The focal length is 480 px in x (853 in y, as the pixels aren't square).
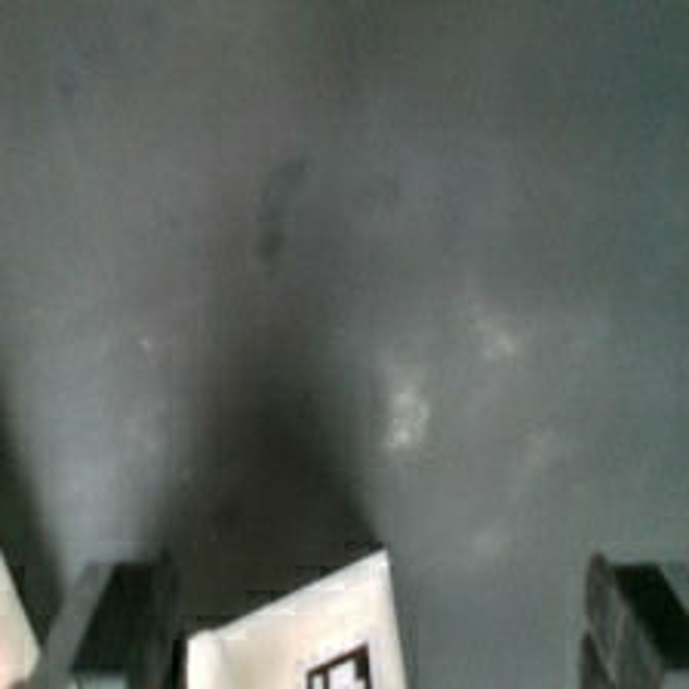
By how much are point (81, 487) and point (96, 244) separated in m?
0.05

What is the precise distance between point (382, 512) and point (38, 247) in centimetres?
11.2

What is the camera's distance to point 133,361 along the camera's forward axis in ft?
0.47

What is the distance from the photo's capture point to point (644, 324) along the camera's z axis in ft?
0.52

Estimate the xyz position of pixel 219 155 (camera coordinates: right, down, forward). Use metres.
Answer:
(-0.035, -0.028, 0.131)

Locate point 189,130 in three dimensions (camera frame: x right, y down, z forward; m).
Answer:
(-0.043, -0.031, 0.129)

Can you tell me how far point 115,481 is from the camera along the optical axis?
0.15 m

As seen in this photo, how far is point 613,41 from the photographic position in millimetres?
134

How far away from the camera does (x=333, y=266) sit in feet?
0.47

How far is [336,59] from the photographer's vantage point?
12.8 centimetres

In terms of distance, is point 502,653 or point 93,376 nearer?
point 93,376

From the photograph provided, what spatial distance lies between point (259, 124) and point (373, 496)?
0.08 metres

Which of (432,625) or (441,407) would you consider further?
(432,625)

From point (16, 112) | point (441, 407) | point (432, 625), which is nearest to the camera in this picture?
point (16, 112)

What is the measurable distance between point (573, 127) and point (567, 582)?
3.77 inches

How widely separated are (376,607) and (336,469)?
2.9 centimetres

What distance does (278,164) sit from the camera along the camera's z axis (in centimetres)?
13.3

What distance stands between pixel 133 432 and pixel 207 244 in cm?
4.2

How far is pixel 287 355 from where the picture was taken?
14.8cm

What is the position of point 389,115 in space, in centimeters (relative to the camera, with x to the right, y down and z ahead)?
(1.1, -3.5, 13.3)

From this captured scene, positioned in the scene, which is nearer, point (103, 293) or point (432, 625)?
point (103, 293)

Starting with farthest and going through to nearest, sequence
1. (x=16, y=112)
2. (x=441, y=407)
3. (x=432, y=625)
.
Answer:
(x=432, y=625) > (x=441, y=407) > (x=16, y=112)

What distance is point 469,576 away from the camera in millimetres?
175
